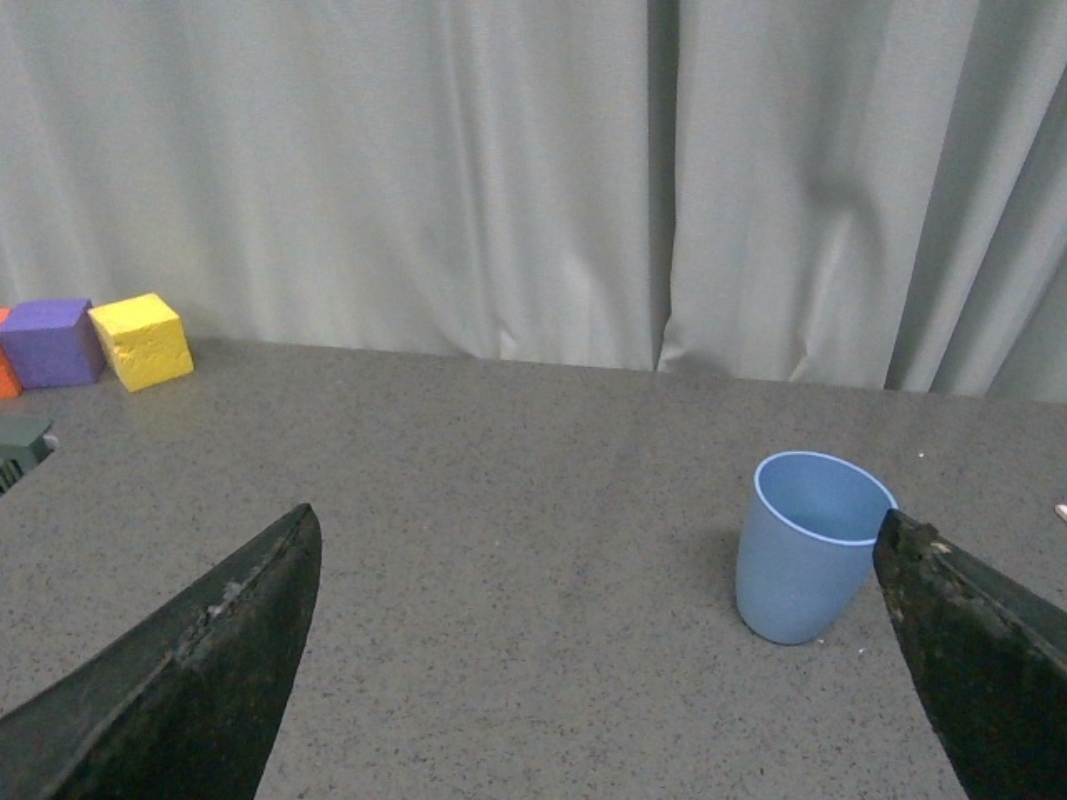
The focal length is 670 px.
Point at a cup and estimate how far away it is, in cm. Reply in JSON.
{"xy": [812, 544], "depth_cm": 33.9}
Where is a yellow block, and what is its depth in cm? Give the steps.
Location: (142, 342)
Edges: (129, 299), (158, 382)
Size in pixels = sqrt((158 - 129)^2 + (382 - 299)^2) = 88 px
Real size: about 8.4 cm
Depth = focal length * real size / size in pixels = 670 * 8.4 / 88 = 64.0 cm
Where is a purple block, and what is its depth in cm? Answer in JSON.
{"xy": [54, 342], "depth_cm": 59.2}
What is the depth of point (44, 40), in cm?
53.9
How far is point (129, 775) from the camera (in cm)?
5.8
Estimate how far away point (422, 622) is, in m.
0.410
